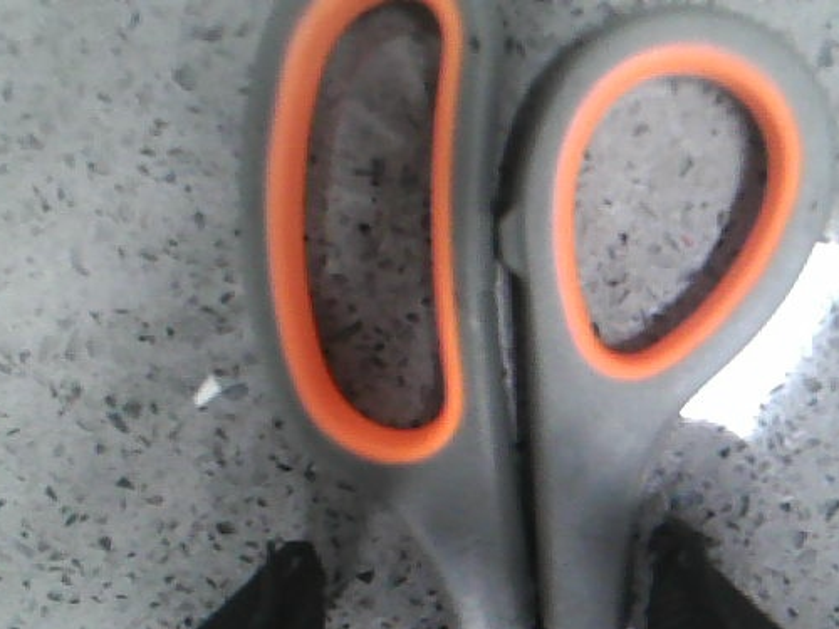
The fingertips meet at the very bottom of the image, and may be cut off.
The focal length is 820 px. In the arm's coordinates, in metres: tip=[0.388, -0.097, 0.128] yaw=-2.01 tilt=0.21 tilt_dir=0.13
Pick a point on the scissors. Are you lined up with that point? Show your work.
Scissors: pixel (541, 613)
Going straight down, the gripper lands at: (491, 589)
Error right in the image ~ 0.008 m
Error up in the image ~ -0.003 m
Image right, in the arm's axes = (cos(yaw), sin(yaw)) = (cos(-2.01), sin(-2.01)) = (-0.425, -0.905)
Image up, in the arm's axes = (-sin(yaw), cos(yaw)) = (0.905, -0.425)
Move = error right * image right + error up * image up = 0.008 * (-0.425, -0.905) + (-0.003) * (0.905, -0.425) = (-0.006, -0.006) m
New position = tip + move = (0.388, -0.097) + (-0.006, -0.006) = (0.382, -0.103) m
Length of the move = sqrt((-0.006)**2 + (-0.006)**2) = 0.008 m
Lined up (within 0.02 m)? 0.008 < 0.02, so yes
